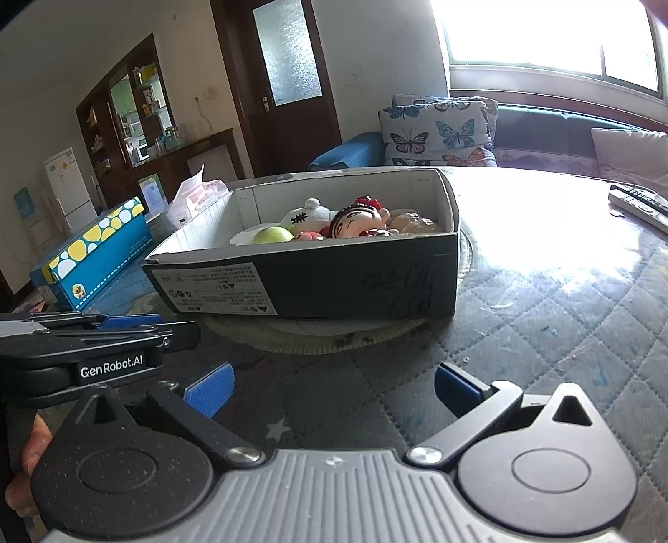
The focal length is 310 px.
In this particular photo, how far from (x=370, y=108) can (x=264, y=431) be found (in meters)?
2.057

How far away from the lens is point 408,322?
228 mm

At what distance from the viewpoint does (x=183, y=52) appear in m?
1.875

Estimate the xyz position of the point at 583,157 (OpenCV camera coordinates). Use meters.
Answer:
(1.415, -0.746, 1.204)

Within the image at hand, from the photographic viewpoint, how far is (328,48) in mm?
1591

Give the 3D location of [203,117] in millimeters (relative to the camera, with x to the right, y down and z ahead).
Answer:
(-1123, -1499, 2236)

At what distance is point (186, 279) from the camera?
246 millimetres

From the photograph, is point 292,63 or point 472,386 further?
point 292,63

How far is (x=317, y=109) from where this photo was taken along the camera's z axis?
2055 millimetres

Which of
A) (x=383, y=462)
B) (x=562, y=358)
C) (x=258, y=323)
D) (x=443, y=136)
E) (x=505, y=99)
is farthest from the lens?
(x=505, y=99)

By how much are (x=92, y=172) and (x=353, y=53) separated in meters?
3.894

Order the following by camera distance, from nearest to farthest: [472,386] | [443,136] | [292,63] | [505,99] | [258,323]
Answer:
[472,386]
[258,323]
[443,136]
[505,99]
[292,63]

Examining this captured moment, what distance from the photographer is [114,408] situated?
63 mm

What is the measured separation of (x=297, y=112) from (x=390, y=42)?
95.2 centimetres

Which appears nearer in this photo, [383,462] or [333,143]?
[383,462]

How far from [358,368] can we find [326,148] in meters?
2.300

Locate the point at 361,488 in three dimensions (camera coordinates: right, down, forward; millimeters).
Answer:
(5, 36, 47)

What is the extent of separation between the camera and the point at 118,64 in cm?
206.2

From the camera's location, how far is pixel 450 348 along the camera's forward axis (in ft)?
0.657

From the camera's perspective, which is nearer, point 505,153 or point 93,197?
point 505,153

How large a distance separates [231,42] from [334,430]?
2719mm

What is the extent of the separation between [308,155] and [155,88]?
6.377 feet

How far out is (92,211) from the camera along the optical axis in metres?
3.060
